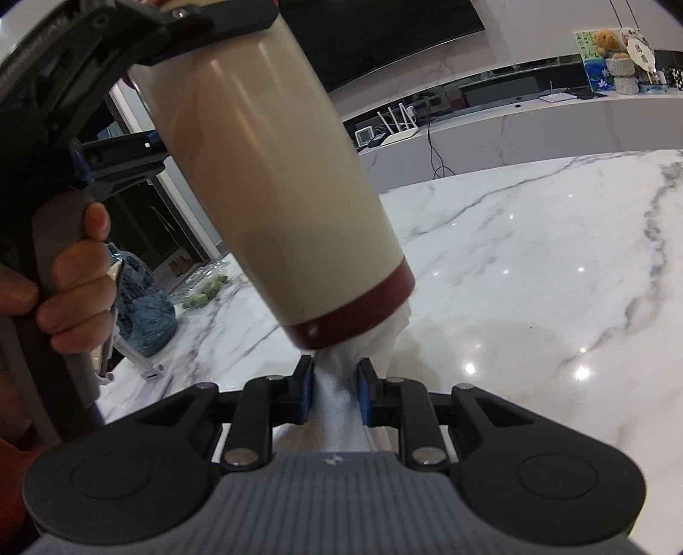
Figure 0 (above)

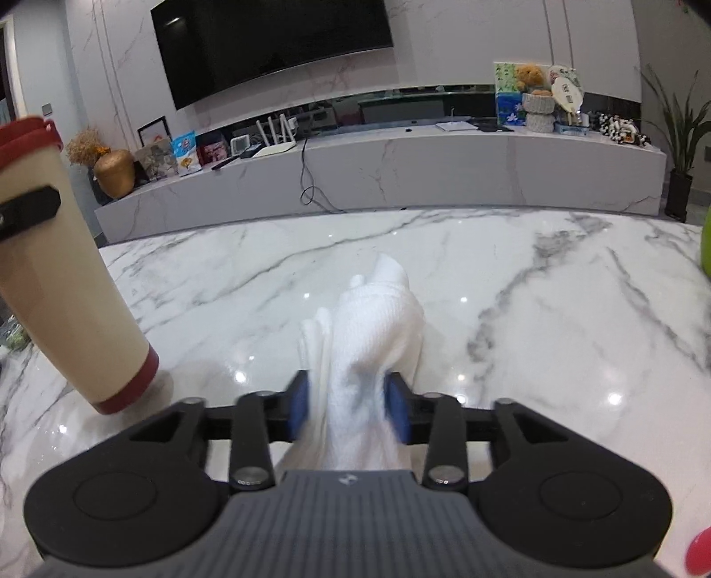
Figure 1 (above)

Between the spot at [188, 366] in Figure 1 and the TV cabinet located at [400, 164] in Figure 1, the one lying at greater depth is the TV cabinet located at [400, 164] in Figure 1.
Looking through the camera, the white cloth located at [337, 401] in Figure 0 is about 4.7 in away.
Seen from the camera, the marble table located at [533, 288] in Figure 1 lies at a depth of 9.3 in.
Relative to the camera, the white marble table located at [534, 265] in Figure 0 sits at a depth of 9.0 in.
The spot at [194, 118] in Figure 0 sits 4.2 in from the camera.
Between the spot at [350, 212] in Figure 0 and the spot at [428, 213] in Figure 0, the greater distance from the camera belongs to the spot at [428, 213] in Figure 0.
